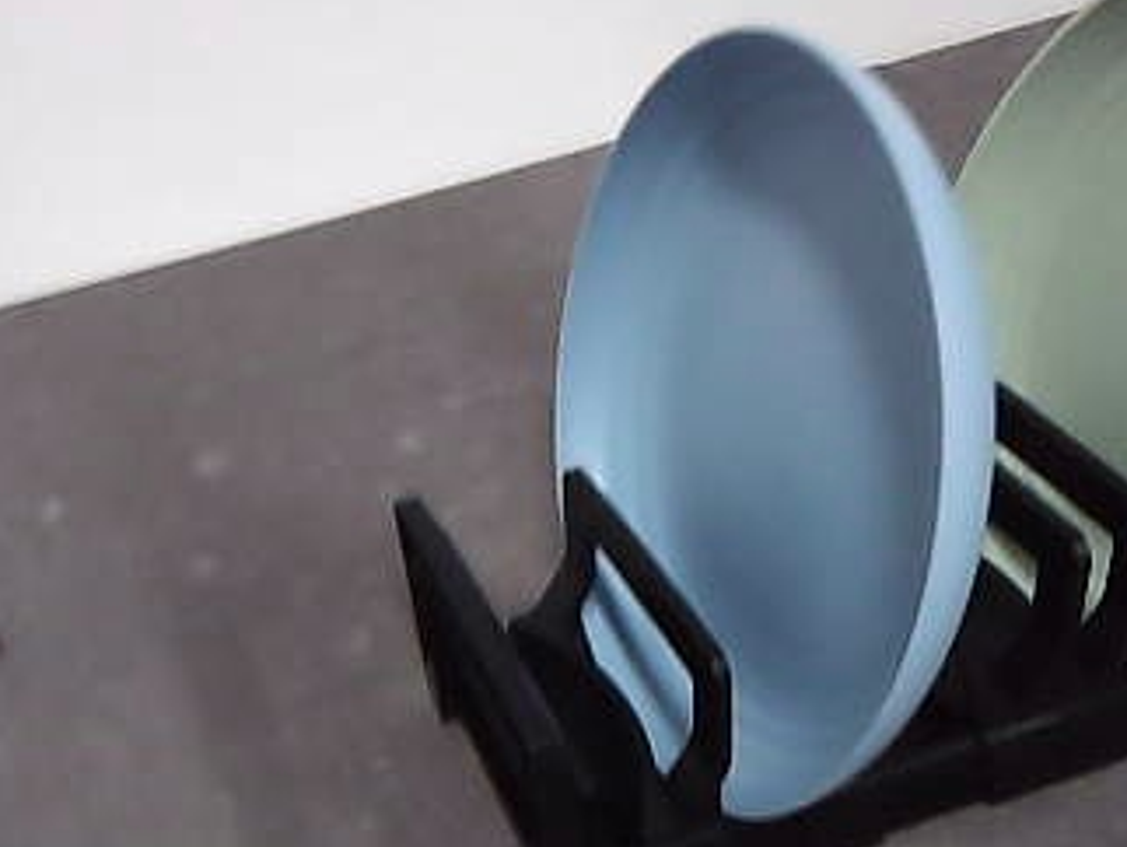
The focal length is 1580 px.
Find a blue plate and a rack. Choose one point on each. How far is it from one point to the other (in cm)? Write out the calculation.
Blue plate: pixel (778, 348), depth: about 42.8 cm
Rack: pixel (1034, 705), depth: about 43.4 cm
Difference across the image: about 11.9 cm
Depth difference = 43.4 - 42.8 = 0.6 cm
Total distance = sqrt(difference across the image^2 + depth difference^2) = sqrt(11.9^2 + 0.6^2) = 11.9 cm
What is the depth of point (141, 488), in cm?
62.6
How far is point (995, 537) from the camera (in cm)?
45.4
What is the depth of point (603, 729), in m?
0.448
